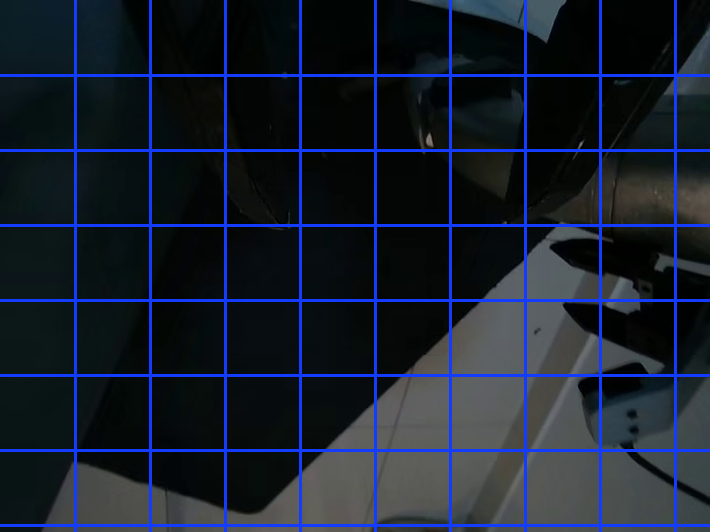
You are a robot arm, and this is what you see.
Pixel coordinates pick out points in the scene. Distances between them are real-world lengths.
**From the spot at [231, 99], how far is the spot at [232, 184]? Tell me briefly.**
About 0.019 metres.

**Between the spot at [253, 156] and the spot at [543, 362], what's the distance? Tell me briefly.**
Straight line: 1.035 metres.

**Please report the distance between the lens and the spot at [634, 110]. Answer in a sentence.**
I'd say 0.070 metres.

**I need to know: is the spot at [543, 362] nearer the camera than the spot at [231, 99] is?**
Nope.

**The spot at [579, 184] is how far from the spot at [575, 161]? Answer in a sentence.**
They're about 0.009 metres apart.

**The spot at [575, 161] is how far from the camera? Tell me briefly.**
Maybe 0.080 metres.

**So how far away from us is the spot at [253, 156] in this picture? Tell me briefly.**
0.081 metres.

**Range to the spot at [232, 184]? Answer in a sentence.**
It's about 0.085 metres away.

